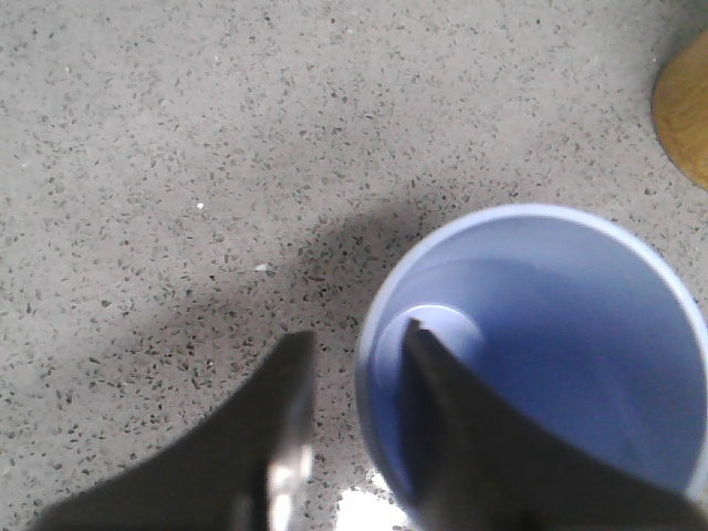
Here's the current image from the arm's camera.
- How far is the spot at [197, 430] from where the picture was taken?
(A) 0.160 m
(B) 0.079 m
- B
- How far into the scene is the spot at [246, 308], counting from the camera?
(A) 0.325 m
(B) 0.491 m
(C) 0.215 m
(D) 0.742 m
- C
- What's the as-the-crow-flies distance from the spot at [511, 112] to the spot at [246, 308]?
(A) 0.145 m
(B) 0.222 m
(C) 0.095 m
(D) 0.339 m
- A
